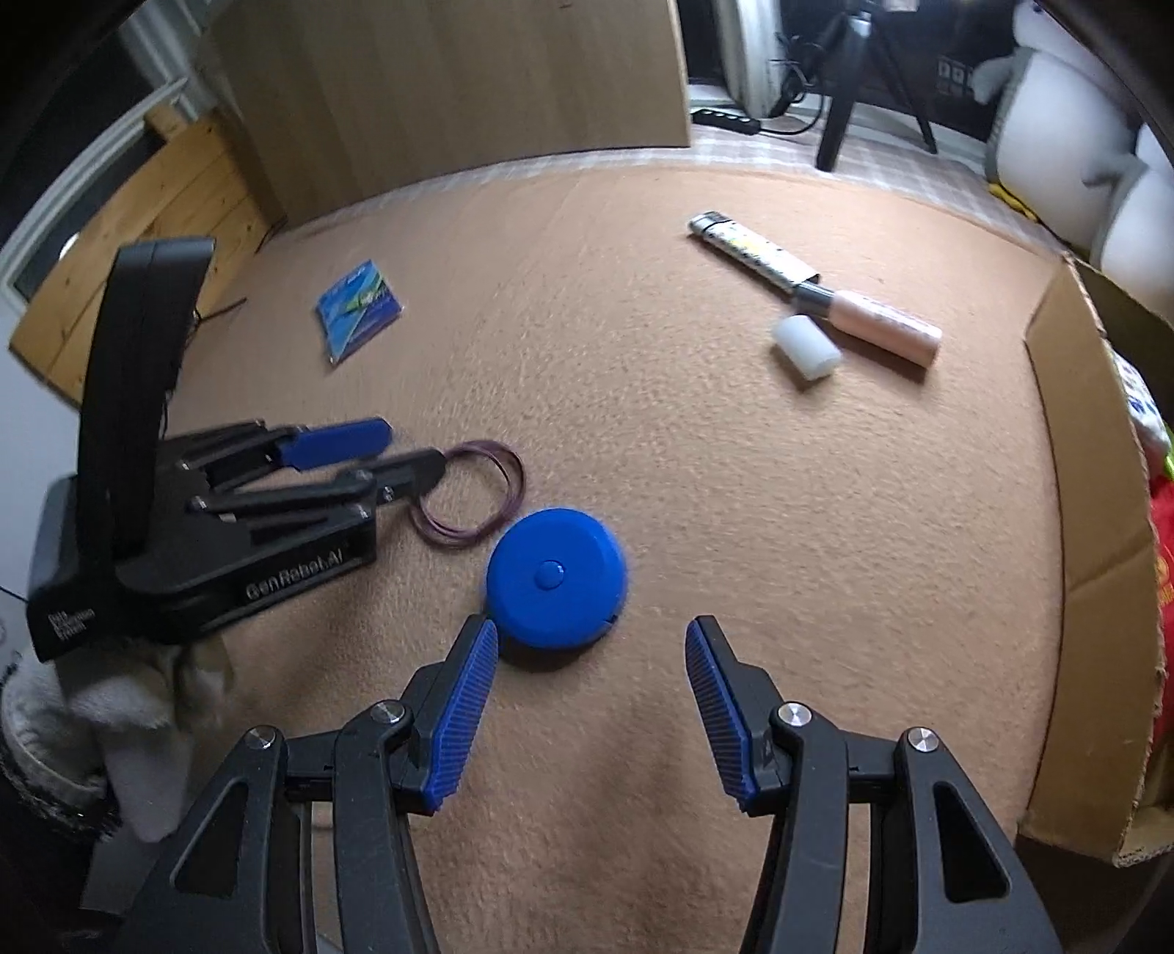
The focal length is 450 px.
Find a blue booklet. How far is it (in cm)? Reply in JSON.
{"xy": [356, 306], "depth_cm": 27.0}
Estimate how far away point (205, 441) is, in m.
0.141
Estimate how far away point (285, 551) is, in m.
0.104
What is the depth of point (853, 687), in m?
0.125
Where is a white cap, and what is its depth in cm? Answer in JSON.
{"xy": [800, 339], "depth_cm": 16.8}
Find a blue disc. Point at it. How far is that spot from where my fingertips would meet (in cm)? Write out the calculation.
Where the fingertips would meet: at (593, 634), depth ~ 12.9 cm
Blue disc: at (556, 577), depth ~ 15.1 cm
Forward = object depth - fingertip depth = 15.1 - 12.9 = 2.2 cm
Right of the fingertips ~ -1.2 cm
Down from the fingertips ~ -1.4 cm
Straight-line distance = sqrt(forward**2 + right**2 + down**2) = sqrt(2.2**2 + (-1.2)**2 + (-1.4)**2) = 2.9 cm
